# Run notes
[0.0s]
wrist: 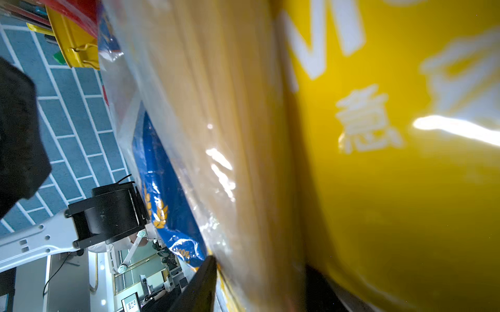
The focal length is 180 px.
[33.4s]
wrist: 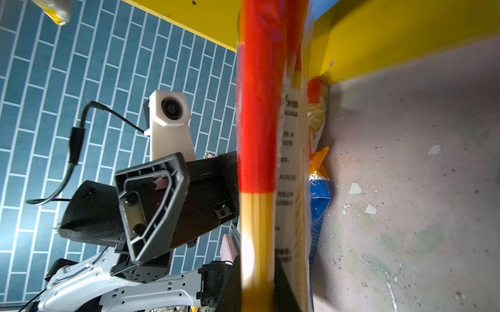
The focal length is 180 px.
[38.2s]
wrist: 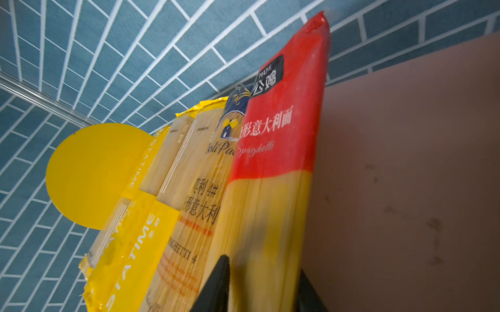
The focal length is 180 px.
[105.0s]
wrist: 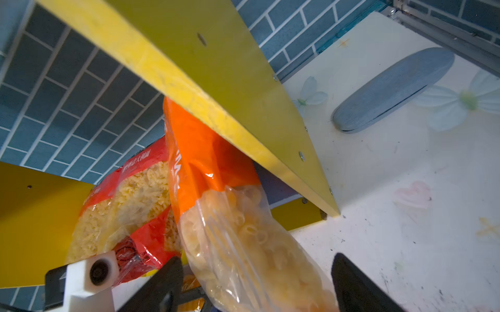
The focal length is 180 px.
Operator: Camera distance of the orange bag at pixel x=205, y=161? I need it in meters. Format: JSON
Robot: {"answer_m": 0.126}
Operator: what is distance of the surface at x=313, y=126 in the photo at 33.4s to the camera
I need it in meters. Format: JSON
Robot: {"answer_m": 0.311}
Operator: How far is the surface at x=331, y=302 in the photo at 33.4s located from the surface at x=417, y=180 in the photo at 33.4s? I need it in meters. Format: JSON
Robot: {"answer_m": 0.203}
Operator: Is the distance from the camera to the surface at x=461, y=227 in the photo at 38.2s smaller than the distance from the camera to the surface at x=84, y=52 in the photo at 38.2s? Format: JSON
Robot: {"answer": true}
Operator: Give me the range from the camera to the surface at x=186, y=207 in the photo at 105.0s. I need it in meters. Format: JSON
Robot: {"answer_m": 0.119}
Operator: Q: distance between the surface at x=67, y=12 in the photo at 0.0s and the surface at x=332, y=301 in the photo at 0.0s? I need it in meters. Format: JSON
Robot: {"answer_m": 0.235}
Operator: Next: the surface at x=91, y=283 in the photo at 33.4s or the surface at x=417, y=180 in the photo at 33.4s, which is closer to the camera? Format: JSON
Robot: {"answer": "surface at x=417, y=180 in the photo at 33.4s"}
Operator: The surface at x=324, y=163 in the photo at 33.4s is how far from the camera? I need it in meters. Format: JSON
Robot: {"answer_m": 0.325}
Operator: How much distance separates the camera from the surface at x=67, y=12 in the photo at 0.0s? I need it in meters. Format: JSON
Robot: {"answer_m": 0.132}
